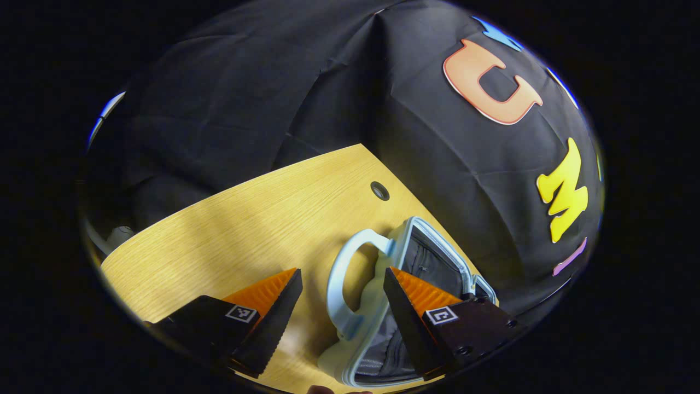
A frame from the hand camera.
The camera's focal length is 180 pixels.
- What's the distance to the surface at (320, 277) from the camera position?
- about 6.3 inches
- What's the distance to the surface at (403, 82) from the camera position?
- about 12.6 inches
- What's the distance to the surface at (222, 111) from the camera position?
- about 10.5 inches
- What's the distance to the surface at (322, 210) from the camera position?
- about 8.6 inches
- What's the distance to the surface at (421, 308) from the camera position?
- about 2.8 inches
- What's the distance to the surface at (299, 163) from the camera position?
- about 9.5 inches
